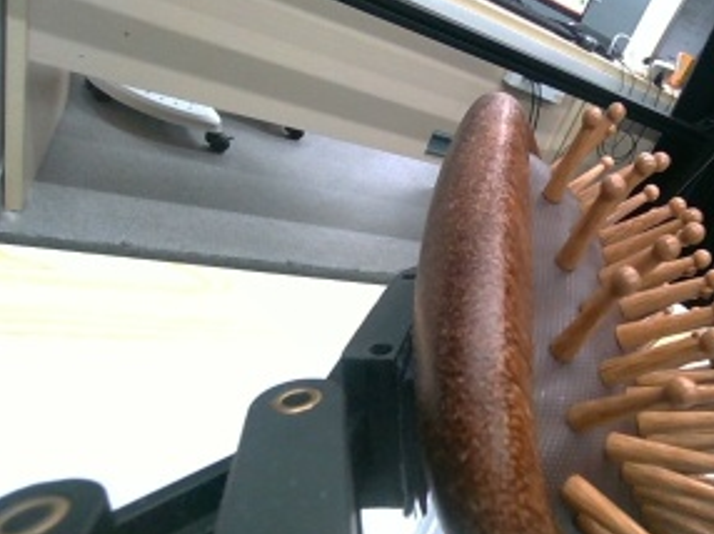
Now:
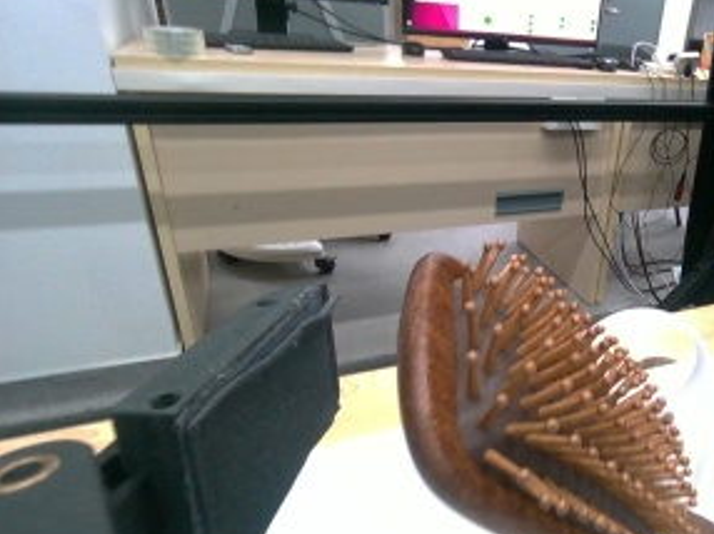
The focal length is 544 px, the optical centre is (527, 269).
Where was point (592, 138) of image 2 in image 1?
[548, 110]
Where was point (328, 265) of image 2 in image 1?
[220, 143]
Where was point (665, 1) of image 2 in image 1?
[646, 9]
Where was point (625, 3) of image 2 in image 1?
out of view
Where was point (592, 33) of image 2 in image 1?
[581, 6]
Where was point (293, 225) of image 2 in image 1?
[189, 81]
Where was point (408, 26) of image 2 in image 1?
out of view
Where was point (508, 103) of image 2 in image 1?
[483, 37]
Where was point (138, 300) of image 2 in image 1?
out of view
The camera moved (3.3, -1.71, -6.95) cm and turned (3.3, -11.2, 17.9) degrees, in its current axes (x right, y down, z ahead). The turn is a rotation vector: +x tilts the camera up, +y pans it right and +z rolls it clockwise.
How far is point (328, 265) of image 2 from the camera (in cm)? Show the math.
Match in image 1: (220, 143)
Lens distortion: small
Corrected for the turn = (220, 143) rotated by (-3.3, 11.2, -17.9) degrees = (332, 260)
Shift in y = 260 − 265 = -5 px, too small to triangulate
Estimated depth ≈ 181.0 cm
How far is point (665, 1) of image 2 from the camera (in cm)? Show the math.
Match in image 1: (646, 9)
Lens distortion: small
Corrected for the turn = (646, 9) rotated by (-3.3, 11.2, -17.9) degrees = (672, -6)
Shift in x = 672 − 665 = 7 px, too small to triangulate
Estimated depth ≈ 456.2 cm
